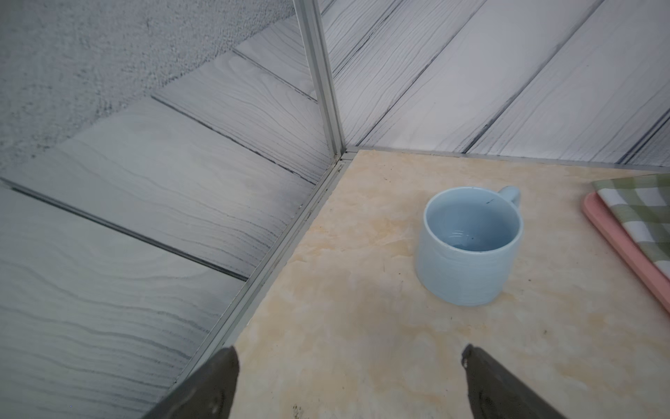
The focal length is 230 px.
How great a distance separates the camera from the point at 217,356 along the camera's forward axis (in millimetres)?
85

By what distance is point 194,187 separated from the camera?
312 mm

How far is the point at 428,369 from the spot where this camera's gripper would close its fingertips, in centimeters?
18.0

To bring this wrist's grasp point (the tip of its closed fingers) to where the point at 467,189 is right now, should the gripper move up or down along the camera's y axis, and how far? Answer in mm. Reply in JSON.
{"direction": "up", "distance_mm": 82}

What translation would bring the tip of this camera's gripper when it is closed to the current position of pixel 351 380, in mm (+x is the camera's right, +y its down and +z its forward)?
(10, 99, 139)

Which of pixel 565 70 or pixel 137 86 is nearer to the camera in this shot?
pixel 137 86

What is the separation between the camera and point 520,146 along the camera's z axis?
0.41 m

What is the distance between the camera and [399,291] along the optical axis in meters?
0.29

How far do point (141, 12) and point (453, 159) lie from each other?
470mm

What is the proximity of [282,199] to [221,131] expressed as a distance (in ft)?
0.49

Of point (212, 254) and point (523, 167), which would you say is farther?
point (523, 167)

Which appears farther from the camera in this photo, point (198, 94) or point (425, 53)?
point (425, 53)

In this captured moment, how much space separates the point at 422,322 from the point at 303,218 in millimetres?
268

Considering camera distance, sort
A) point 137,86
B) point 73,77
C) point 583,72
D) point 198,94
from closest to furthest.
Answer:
point 73,77 → point 137,86 → point 198,94 → point 583,72

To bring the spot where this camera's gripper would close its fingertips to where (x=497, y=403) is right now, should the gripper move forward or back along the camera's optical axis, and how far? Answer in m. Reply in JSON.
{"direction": "back", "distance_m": 0.023}

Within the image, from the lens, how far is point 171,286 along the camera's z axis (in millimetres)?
297

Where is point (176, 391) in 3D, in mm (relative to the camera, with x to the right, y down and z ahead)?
(-48, 47, 68)

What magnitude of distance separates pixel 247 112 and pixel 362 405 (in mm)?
382

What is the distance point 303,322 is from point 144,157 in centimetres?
25.2

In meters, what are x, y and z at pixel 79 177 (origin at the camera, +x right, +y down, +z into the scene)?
(-0.252, -0.039, 0.224)

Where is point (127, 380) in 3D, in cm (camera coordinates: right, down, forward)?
(-24.2, 16.8, 26.3)

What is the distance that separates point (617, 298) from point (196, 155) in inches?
19.87

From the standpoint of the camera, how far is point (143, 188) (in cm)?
26.6

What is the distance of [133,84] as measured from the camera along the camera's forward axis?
9.75 inches

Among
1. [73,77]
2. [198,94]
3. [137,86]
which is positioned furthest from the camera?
[198,94]

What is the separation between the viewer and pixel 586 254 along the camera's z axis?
0.28 meters

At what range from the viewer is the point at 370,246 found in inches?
13.35
